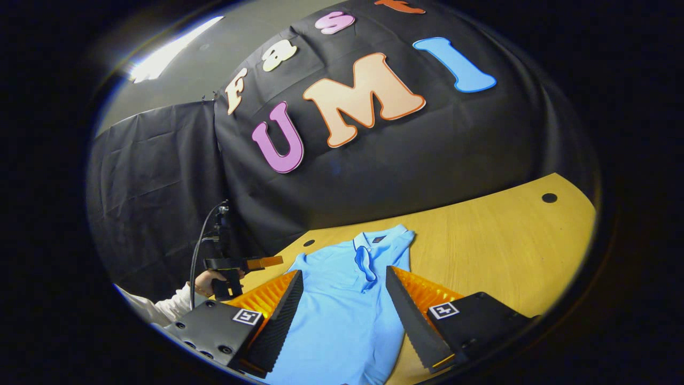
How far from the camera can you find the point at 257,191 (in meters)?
0.820

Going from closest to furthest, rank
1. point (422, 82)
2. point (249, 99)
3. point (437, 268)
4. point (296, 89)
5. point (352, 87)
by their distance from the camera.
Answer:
1. point (437, 268)
2. point (422, 82)
3. point (352, 87)
4. point (296, 89)
5. point (249, 99)

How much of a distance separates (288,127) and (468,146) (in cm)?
64.5

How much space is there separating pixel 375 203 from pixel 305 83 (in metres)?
0.603

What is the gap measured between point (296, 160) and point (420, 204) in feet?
1.640

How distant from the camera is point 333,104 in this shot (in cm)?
51.8

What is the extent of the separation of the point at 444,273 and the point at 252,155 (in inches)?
35.58

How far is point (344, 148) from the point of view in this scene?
0.567 m

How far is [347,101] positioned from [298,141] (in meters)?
0.251

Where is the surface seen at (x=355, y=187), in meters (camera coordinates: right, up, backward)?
(0.048, 0.039, -0.612)

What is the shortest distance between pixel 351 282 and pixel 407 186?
14.63 inches

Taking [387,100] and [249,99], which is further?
[249,99]

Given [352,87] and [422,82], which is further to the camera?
[352,87]

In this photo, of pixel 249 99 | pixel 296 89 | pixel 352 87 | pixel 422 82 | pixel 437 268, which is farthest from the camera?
pixel 249 99

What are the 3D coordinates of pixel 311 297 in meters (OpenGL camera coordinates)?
(-0.067, -0.254, -0.321)

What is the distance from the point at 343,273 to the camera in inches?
15.27

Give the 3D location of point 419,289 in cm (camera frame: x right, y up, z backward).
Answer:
(5.5, -7.3, -9.5)

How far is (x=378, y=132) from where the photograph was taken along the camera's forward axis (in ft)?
1.630

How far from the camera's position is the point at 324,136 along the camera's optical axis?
577 mm

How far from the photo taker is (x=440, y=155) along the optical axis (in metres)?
0.437

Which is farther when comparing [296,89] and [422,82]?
[296,89]

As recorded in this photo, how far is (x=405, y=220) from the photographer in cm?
52.0

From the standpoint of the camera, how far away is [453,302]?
0.063 meters
